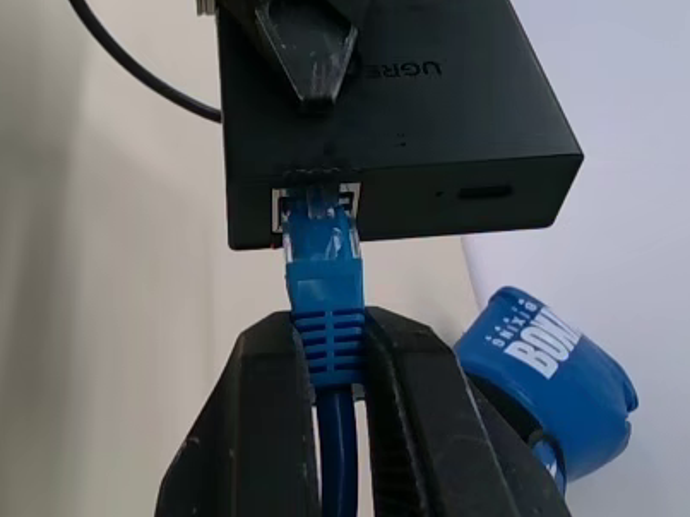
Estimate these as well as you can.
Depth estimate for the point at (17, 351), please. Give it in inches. About 8.2 inches.
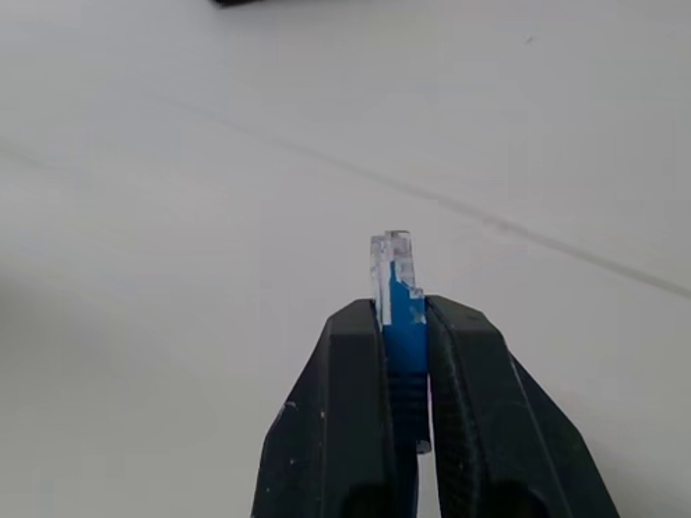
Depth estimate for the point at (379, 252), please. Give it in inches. About 3.8 inches.
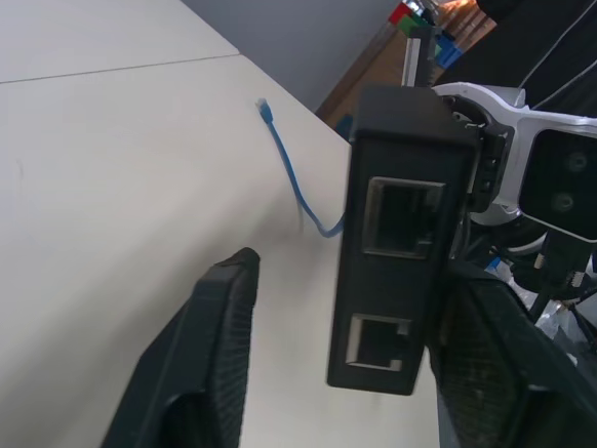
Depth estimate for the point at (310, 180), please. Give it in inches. About 17.4 inches.
